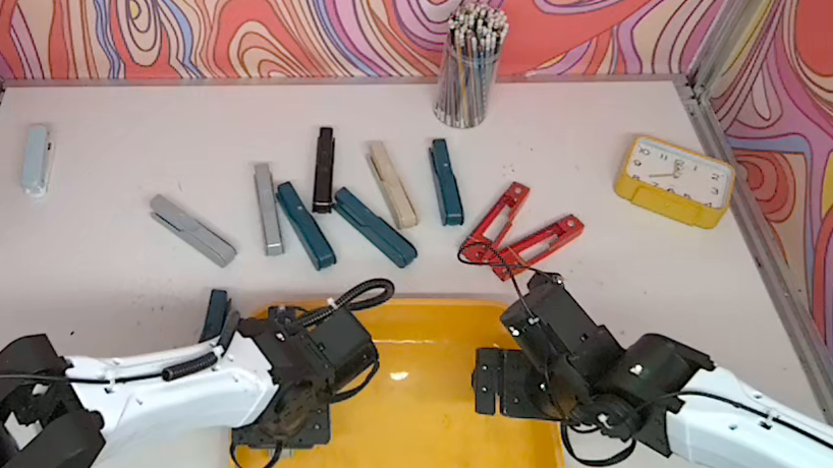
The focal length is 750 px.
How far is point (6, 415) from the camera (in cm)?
50.2
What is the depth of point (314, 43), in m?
1.223
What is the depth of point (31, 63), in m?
1.240
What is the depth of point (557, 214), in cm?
106.5
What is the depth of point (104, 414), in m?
0.469
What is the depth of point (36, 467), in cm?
43.9
